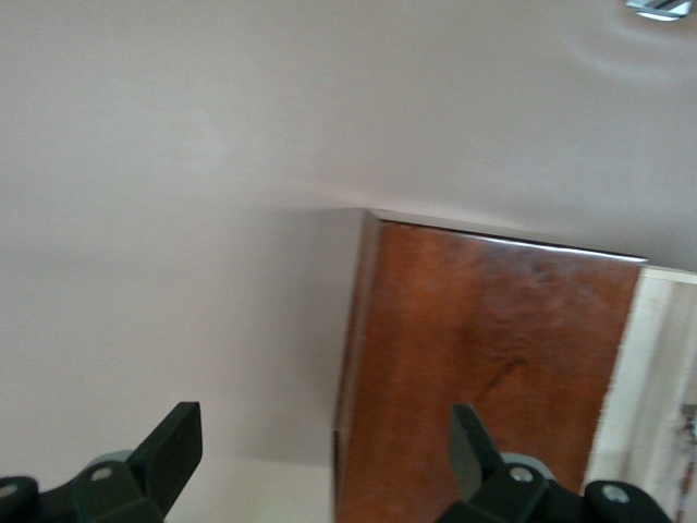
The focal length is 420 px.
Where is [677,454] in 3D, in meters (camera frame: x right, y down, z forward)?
(0.529, 0.306, 0.681)

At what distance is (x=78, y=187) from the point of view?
0.577 metres

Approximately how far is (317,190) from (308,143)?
6.4 cm

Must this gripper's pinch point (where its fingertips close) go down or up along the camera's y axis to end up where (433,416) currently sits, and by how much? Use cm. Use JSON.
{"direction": "down", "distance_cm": 8.8}

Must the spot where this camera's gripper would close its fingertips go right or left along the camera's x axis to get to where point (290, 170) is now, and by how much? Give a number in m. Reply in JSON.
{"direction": "left", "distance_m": 0.075}

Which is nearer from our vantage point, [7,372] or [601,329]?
[601,329]

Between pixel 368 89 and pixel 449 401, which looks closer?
pixel 449 401

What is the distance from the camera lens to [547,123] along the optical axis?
1.904 ft

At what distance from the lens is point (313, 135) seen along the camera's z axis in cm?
57.4

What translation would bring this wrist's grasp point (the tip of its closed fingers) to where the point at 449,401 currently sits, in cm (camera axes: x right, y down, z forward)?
(10.7, 7.2, 25.4)

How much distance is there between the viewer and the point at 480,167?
1.931 feet

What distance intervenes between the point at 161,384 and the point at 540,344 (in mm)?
531

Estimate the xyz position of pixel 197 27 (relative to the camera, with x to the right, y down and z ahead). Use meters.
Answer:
(-0.201, -0.310, 0.545)

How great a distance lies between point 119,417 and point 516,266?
61.2 centimetres

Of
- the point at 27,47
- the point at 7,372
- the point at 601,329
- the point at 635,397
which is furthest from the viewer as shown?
the point at 635,397

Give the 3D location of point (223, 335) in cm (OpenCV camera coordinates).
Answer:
(-18.9, 10.2, 62.2)

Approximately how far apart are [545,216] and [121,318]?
0.632 meters

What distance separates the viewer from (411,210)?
1.959 feet

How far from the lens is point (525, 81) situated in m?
0.569

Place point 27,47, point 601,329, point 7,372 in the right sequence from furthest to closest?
point 7,372, point 27,47, point 601,329

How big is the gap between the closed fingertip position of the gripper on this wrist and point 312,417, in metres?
0.518

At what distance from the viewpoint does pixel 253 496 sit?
0.673 m

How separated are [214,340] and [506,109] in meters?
0.530

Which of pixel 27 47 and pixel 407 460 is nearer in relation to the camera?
pixel 407 460

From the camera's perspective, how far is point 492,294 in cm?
39.9

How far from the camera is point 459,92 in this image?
1.866 ft

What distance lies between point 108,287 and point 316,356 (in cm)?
31.7
